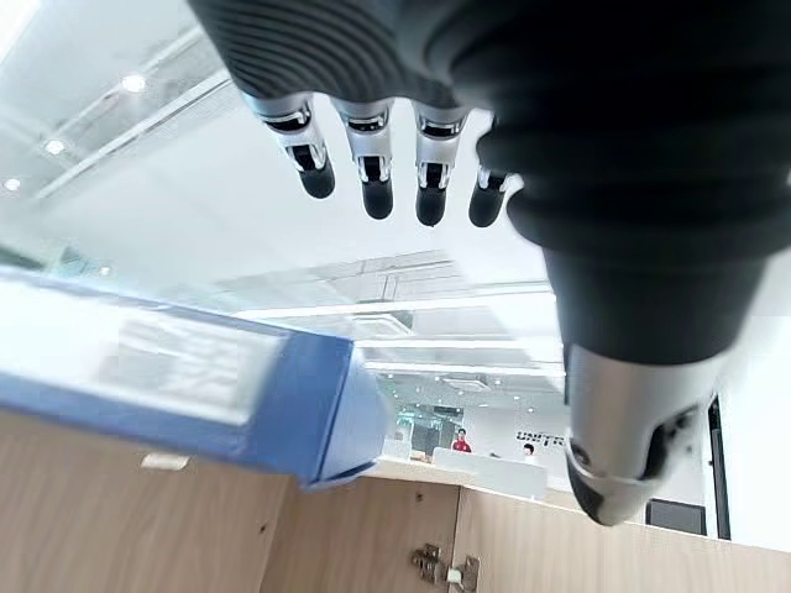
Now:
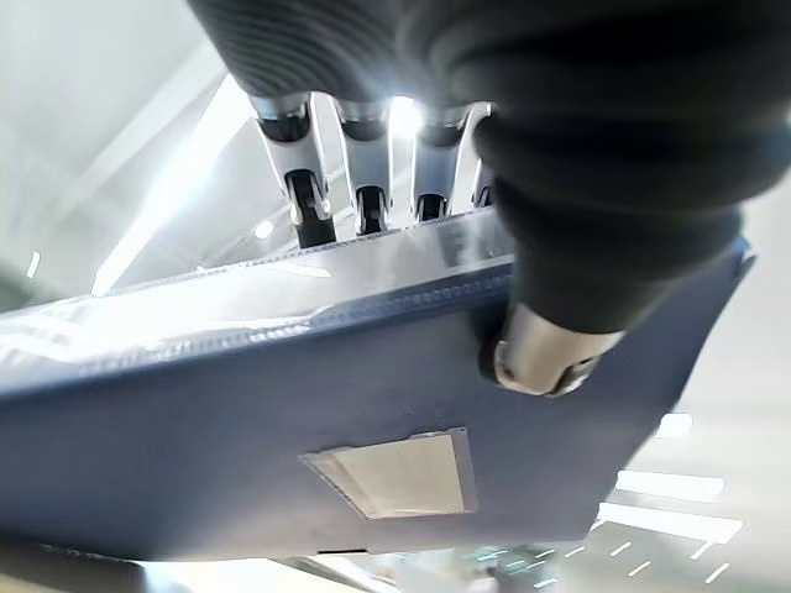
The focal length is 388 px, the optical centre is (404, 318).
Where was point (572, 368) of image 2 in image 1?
on the gripper
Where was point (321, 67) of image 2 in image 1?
on the gripper
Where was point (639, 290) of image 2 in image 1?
on the gripper
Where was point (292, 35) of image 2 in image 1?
on the gripper
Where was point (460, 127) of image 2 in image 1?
on the gripper
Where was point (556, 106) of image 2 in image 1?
on the gripper
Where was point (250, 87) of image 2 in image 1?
on the gripper
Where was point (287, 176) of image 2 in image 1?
on the gripper
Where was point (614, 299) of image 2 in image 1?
on the gripper
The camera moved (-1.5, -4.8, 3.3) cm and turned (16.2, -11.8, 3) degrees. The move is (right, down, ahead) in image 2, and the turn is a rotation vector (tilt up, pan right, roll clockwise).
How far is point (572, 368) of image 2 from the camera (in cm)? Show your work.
Same point in image 1: it moves with the camera, so can't triangulate
Estimated depth ≈ 8.2 cm
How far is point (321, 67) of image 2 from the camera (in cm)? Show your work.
Same point in image 1: it moves with the camera, so can't triangulate
Estimated depth ≈ 7.1 cm
